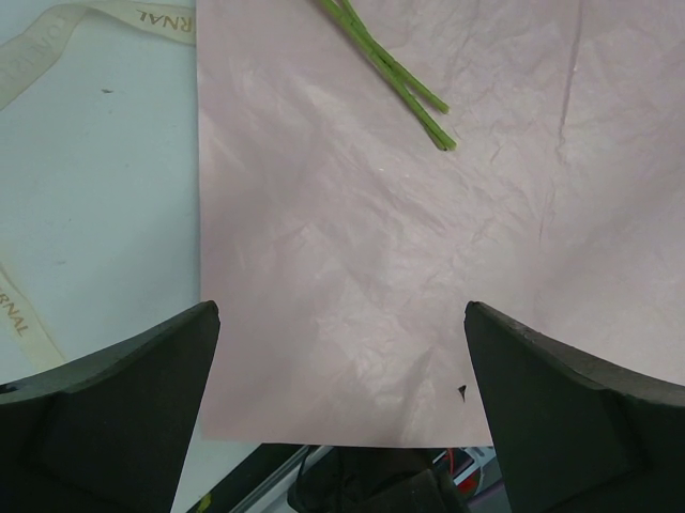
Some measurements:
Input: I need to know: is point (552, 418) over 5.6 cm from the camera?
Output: yes
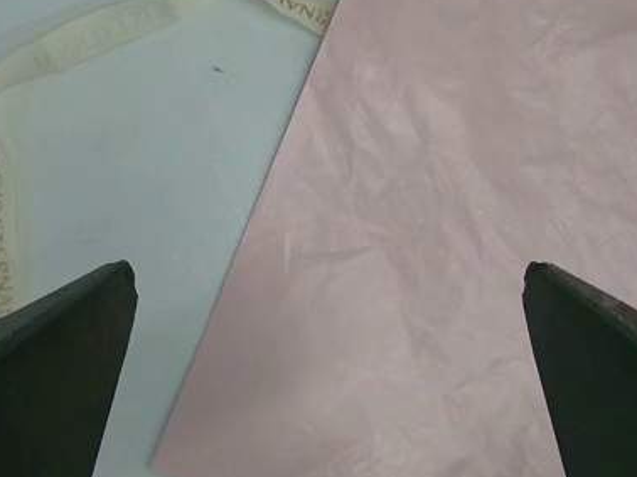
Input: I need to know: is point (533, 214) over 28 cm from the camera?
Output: yes
